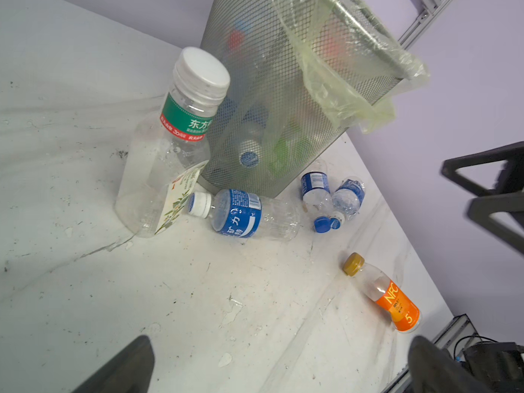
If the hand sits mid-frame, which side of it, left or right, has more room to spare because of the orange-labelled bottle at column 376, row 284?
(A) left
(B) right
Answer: A
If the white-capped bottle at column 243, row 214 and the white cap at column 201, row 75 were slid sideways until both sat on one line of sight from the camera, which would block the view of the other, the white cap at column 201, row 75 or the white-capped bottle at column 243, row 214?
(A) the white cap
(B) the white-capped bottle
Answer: A
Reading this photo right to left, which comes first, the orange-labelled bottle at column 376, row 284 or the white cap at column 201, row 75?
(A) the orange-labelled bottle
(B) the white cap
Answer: A
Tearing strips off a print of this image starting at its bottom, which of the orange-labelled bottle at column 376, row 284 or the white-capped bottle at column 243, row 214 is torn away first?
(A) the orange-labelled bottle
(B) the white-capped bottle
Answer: A
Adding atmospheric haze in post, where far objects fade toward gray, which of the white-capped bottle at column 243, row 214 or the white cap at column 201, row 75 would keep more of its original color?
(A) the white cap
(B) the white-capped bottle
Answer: A
